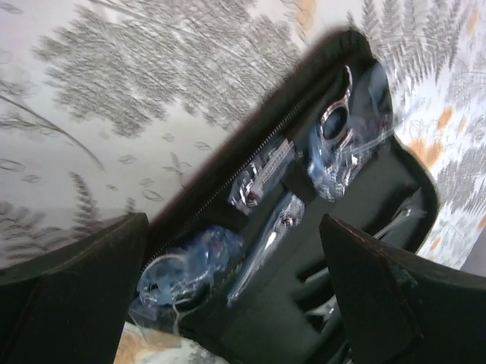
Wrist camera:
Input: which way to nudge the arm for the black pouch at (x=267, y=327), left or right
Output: Going by the photo, right.
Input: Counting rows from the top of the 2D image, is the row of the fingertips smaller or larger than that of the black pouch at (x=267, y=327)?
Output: The row number is smaller for the fingertips.
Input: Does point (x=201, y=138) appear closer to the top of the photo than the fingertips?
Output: Yes.
